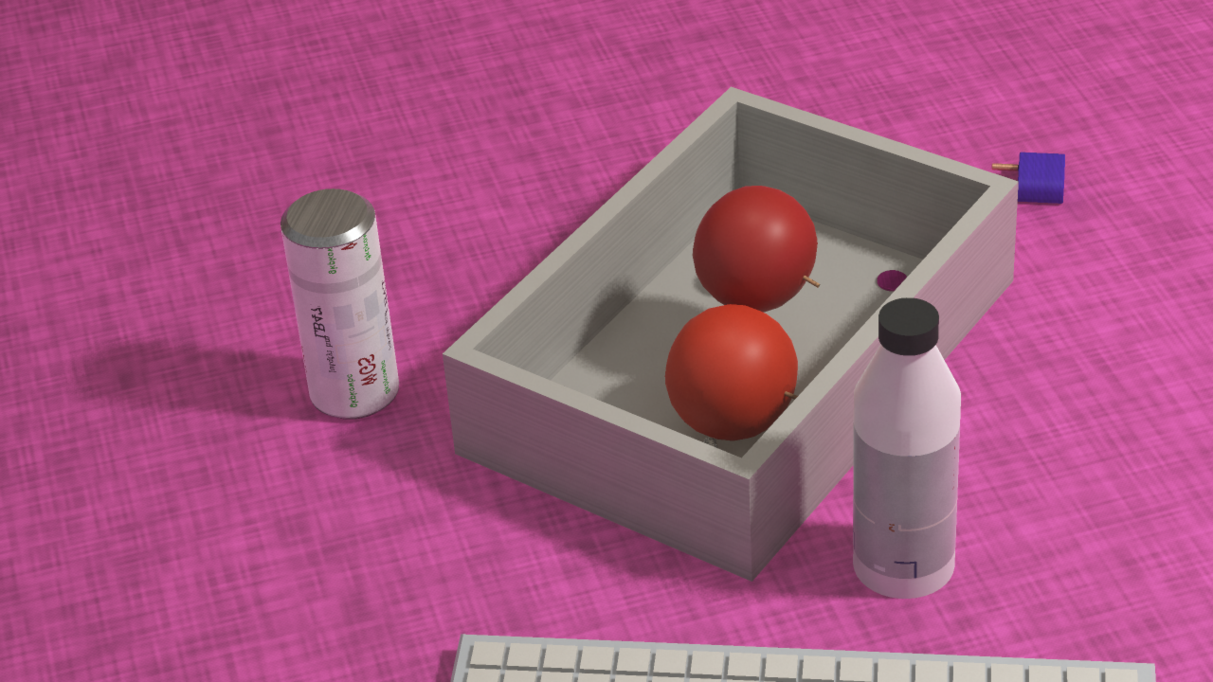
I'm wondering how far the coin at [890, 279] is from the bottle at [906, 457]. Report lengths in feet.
0.9
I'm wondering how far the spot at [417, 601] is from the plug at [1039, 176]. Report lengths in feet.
1.6
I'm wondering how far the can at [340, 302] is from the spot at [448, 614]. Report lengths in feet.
0.6
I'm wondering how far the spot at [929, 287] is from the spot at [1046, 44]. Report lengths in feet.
1.2
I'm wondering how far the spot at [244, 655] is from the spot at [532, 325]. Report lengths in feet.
0.8
